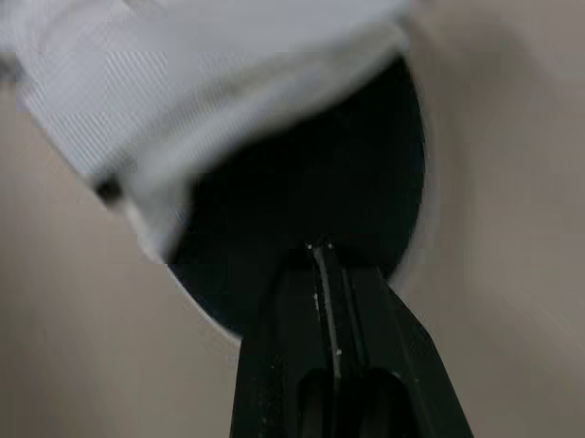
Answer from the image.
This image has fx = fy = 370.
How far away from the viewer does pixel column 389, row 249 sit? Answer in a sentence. Relative to the camera, pixel column 389, row 249 sits at a depth of 0.099 m.
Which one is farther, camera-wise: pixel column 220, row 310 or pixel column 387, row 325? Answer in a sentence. As for pixel column 220, row 310 and pixel column 387, row 325, the farther away is pixel column 220, row 310.
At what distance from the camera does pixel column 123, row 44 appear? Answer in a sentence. Pixel column 123, row 44 is at a depth of 0.069 m.
